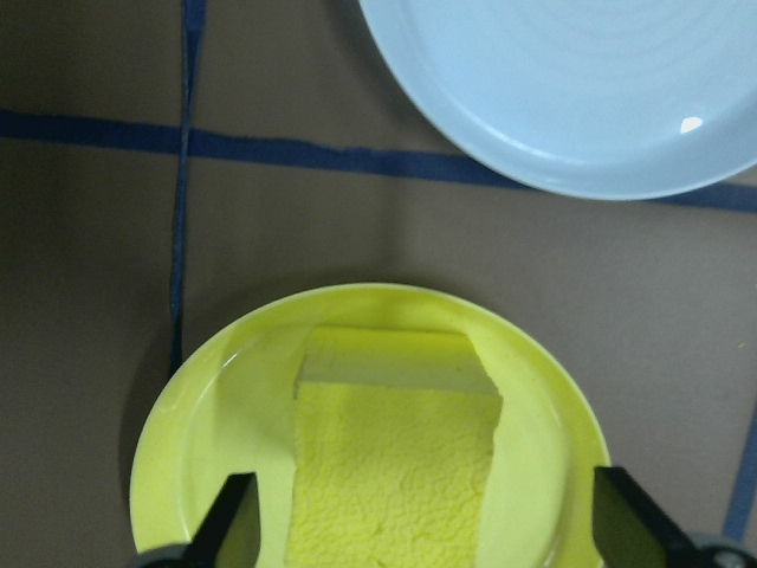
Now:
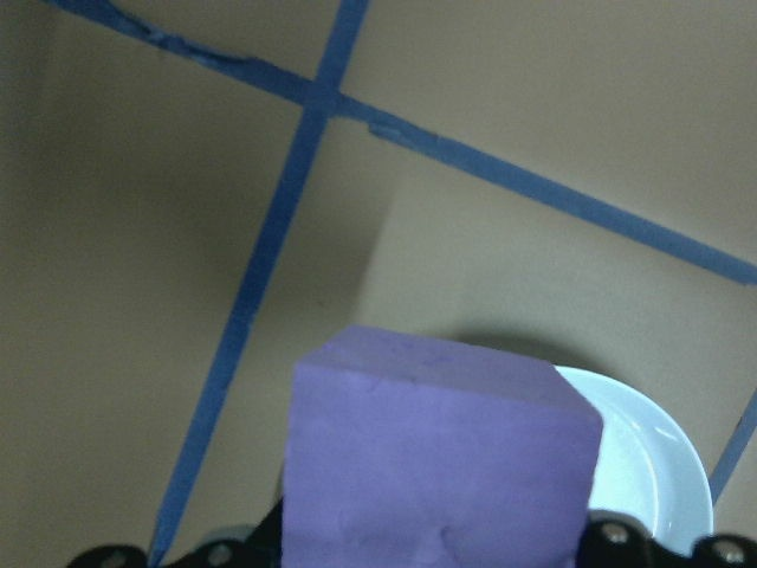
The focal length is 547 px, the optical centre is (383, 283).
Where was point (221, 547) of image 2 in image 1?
on the gripper
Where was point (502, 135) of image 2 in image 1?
out of view
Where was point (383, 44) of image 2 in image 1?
out of view
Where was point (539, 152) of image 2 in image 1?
out of view
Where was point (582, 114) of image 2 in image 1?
out of view
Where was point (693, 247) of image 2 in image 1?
out of view
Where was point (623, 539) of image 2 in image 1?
on the gripper
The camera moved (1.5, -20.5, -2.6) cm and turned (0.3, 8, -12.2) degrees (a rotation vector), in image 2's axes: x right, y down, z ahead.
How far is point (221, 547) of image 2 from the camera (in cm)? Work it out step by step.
In image 1: it moves with the camera, so can't triangulate
Depth by eye ≈ 10.9 cm
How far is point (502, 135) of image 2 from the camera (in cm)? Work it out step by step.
In image 1: out of view, so can't triangulate
Depth by eye ≈ 22.5 cm
